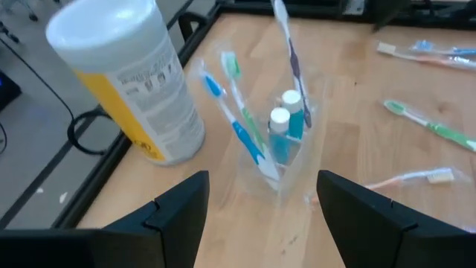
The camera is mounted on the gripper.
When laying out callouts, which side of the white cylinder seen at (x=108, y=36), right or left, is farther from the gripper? left
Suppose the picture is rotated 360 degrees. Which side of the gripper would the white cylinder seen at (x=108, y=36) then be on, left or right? left
